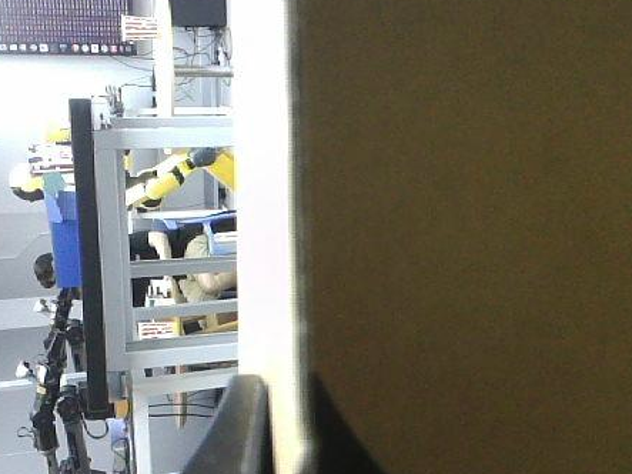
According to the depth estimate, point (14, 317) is 17.4 ft from the camera.
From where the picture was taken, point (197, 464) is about 0.3 ft away.
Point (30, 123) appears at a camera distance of 16.9 ft.
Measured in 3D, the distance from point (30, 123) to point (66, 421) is 12.3 ft.
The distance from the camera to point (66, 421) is 6.3 ft.
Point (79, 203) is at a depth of 6.0 ft.
